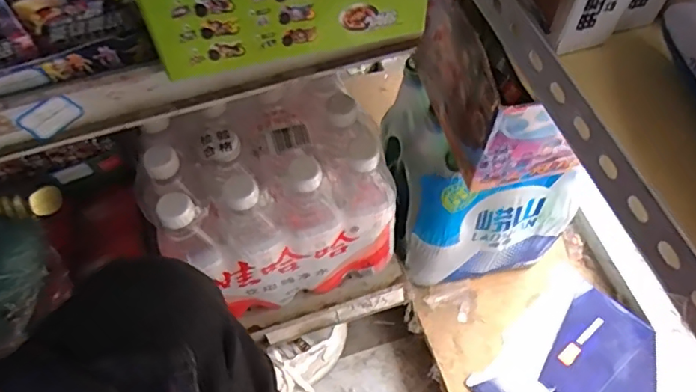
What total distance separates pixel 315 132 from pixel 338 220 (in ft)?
0.308

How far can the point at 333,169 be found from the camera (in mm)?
551

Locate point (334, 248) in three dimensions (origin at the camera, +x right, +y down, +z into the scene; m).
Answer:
(-0.015, 0.058, 0.610)

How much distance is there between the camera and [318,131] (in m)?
0.569

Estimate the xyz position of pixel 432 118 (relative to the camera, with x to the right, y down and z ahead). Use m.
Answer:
(0.092, -0.084, 0.601)

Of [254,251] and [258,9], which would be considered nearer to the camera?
[258,9]

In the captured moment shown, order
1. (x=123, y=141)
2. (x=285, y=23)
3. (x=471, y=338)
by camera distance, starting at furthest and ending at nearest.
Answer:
(x=471, y=338) → (x=123, y=141) → (x=285, y=23)

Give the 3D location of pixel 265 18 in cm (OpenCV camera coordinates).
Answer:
(-4.9, -10.6, 33.1)

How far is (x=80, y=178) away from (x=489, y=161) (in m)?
0.436

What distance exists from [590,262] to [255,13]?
0.651 meters

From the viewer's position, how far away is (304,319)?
2.243 feet

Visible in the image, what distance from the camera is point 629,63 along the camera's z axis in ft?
1.052

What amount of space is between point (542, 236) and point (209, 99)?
1.568 ft

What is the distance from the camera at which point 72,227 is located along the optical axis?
2.075 ft

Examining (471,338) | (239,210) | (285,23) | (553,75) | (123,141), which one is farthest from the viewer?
(471,338)

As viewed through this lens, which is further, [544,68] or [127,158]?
[127,158]

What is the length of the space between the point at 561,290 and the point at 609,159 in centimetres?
54.4

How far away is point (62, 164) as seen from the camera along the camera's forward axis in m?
0.592

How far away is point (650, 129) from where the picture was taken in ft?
0.971

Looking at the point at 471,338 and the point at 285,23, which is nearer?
the point at 285,23

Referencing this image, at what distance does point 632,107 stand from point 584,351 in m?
0.508

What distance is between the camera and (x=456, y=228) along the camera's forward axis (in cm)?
64.1

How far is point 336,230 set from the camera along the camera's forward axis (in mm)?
580
